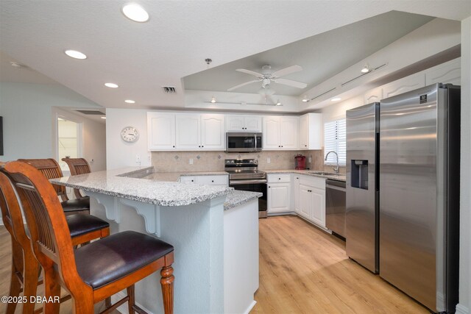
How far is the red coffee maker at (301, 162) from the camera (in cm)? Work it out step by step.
Opposite edges: (300, 154), (300, 169)
Actual size: about 36.1 cm
Size in pixels = 169 - 154 = 15 px
Focal length: about 200 px
Distance from the camera = focal length * actual size / size in pixels = 200 * 36.1 / 15 = 481.3 cm
